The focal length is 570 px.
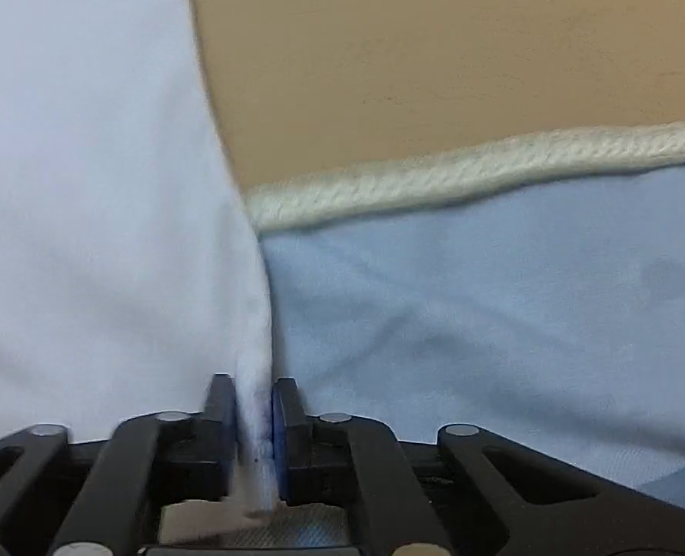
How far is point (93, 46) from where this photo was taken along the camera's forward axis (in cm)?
18.6

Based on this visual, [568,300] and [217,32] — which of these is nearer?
[568,300]

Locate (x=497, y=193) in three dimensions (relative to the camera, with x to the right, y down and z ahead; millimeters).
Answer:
(44, -24, 160)

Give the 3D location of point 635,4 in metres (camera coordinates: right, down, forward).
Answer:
(0.112, -0.098, 0.178)

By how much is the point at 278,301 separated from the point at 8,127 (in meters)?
0.119

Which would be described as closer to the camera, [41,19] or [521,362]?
[521,362]

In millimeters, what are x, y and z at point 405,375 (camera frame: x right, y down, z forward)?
(17, 25, 151)

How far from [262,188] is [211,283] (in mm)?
30

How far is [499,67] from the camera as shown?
6.66 inches

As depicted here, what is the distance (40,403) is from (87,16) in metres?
0.147

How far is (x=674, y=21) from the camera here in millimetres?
176

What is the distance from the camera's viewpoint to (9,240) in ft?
0.536

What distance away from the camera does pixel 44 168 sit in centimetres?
17.1

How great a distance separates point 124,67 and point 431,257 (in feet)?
0.401

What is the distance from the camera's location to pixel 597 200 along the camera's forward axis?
158 mm

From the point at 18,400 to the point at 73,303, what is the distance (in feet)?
0.110

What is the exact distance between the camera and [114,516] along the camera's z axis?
6.5cm

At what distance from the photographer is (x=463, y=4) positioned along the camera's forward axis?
17.9 cm

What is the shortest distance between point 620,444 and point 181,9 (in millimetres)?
197

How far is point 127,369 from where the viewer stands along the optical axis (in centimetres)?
14.1

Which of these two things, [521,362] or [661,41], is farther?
[661,41]
